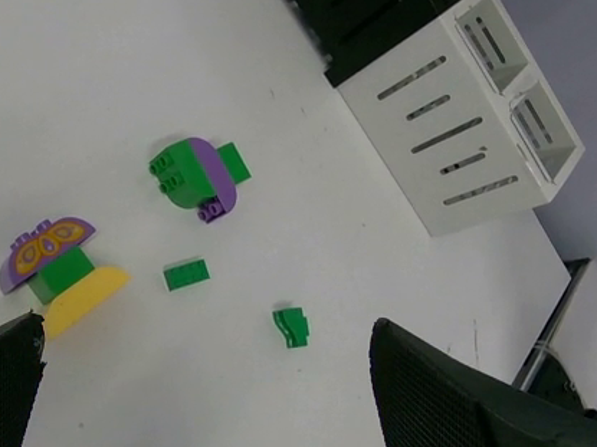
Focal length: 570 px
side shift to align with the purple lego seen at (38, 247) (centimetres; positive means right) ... -11
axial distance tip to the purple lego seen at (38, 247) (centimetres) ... 14
